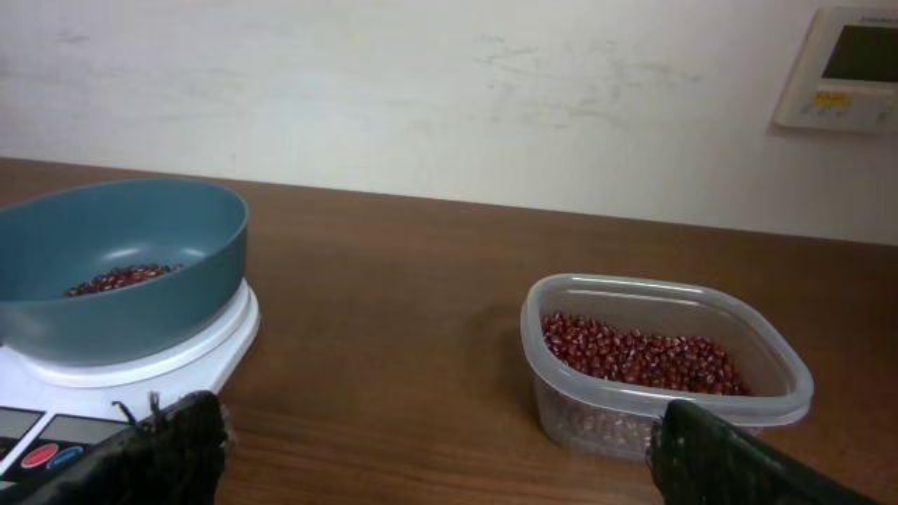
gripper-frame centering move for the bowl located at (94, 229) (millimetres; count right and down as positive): (-274, 58)
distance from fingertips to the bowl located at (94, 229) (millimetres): 376
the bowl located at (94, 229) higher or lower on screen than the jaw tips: higher
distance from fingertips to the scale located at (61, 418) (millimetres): 285
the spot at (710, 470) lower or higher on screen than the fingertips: lower
